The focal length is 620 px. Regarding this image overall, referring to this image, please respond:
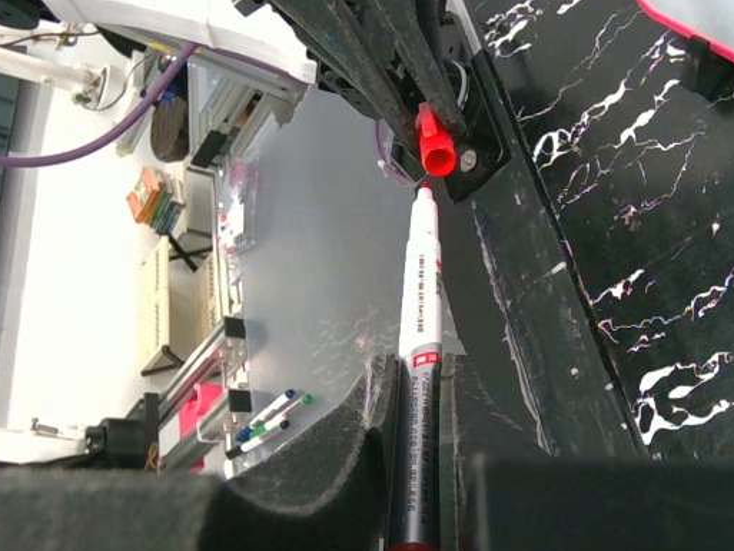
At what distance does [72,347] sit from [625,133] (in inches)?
109.29

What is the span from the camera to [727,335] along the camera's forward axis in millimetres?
324

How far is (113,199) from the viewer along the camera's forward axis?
3.002 metres

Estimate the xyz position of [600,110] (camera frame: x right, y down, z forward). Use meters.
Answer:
(0.168, -0.119, 0.432)

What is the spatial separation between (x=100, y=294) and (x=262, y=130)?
2.160 meters

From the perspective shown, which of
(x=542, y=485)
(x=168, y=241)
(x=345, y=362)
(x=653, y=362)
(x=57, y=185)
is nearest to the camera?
(x=542, y=485)

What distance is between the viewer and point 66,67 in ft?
4.853

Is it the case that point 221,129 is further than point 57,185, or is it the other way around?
point 57,185

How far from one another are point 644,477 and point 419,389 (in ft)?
0.311

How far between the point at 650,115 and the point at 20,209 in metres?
3.113

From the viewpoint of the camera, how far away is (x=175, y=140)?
1517 mm

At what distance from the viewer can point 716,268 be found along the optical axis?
0.338 metres

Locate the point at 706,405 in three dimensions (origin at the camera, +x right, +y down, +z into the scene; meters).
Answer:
(0.192, 0.074, 0.327)

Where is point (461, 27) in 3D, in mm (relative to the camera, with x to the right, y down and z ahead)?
(91, -236, 589)

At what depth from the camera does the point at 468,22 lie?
583mm

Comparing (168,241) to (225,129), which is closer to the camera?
(225,129)

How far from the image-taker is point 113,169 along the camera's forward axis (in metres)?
3.039

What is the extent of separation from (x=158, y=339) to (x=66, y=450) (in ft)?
5.077

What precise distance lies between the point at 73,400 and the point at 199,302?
642 millimetres

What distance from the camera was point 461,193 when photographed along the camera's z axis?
0.541 metres

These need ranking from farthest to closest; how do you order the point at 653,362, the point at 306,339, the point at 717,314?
1. the point at 306,339
2. the point at 653,362
3. the point at 717,314

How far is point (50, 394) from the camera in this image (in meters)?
2.695

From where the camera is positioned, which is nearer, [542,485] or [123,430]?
[542,485]
